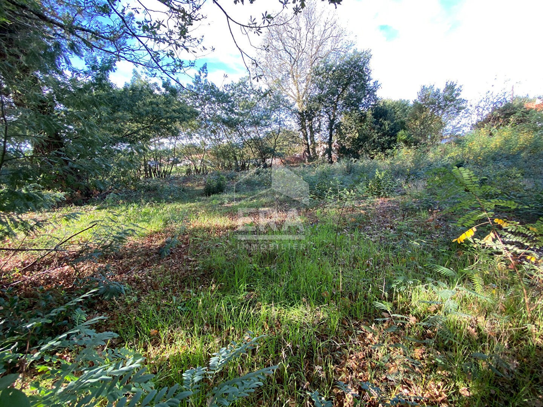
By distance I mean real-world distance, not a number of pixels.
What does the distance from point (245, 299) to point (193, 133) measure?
48.2ft

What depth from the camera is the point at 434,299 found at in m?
1.87

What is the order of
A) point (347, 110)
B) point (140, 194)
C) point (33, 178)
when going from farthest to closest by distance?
point (347, 110), point (140, 194), point (33, 178)

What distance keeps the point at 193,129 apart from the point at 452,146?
14.0 meters

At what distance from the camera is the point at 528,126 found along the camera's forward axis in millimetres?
6305

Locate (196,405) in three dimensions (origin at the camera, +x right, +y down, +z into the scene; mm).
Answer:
(-424, 1144, 1180)

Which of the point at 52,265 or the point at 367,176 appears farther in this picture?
the point at 367,176

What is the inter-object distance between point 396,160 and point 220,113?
30.6ft

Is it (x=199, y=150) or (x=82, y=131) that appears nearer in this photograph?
(x=82, y=131)

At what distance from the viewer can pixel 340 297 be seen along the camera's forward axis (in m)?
2.02

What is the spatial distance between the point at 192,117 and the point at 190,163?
6068 millimetres

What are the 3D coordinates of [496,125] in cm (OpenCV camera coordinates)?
(974, -338, 901)

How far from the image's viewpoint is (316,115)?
1377cm

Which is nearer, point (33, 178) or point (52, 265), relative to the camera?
point (33, 178)

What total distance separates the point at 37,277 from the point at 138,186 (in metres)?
8.05

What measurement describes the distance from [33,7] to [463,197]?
5.00m

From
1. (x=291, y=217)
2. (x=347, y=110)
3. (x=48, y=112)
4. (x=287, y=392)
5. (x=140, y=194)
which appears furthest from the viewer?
(x=347, y=110)

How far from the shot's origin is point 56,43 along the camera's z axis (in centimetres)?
202

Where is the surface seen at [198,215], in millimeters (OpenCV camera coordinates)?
(-1789, 293, 5133)

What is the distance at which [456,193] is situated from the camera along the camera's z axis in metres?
2.75

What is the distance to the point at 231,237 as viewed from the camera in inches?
143

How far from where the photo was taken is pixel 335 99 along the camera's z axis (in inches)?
515

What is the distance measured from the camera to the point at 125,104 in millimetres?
7598
